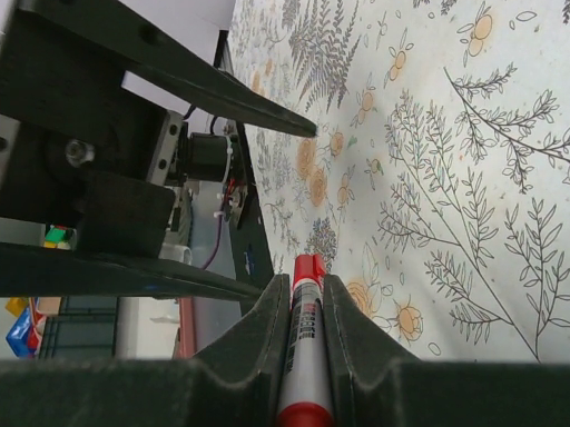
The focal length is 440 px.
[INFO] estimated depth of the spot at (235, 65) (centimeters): 66.4
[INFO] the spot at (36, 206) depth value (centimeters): 20.3
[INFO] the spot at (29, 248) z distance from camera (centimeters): 18.1
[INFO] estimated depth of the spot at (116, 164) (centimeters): 23.2
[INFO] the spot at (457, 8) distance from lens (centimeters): 19.3
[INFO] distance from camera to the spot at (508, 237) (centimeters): 15.4
